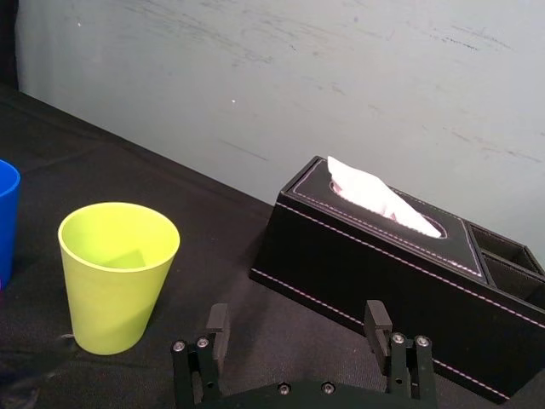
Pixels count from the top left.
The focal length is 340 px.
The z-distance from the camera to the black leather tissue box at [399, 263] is 10.1 in.
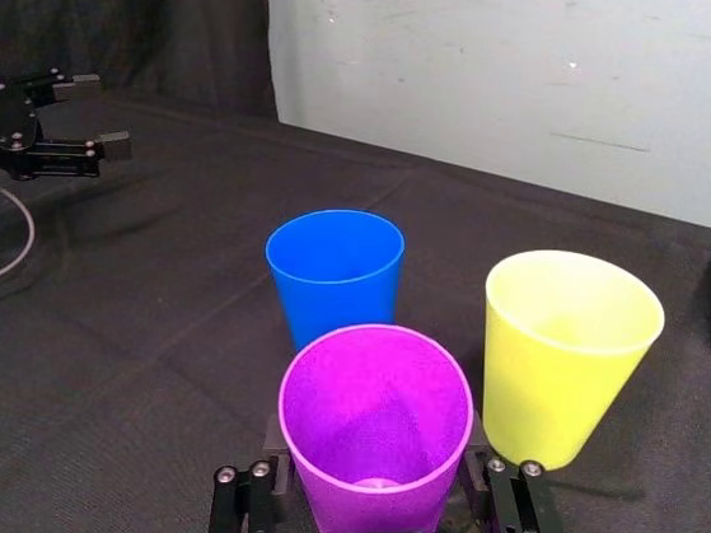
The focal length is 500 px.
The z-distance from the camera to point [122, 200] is 18.2 in.
